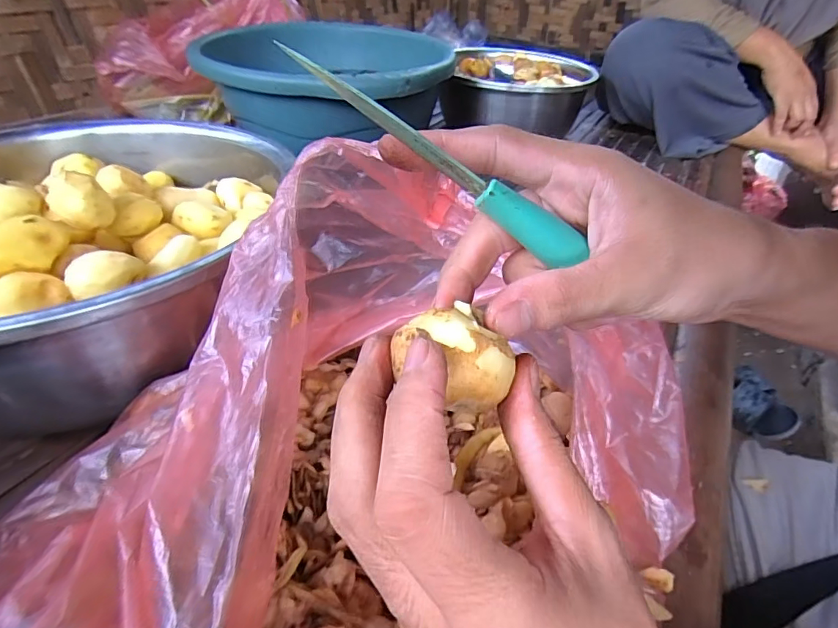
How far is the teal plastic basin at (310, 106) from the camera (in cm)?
68.8
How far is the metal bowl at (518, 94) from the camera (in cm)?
84.5
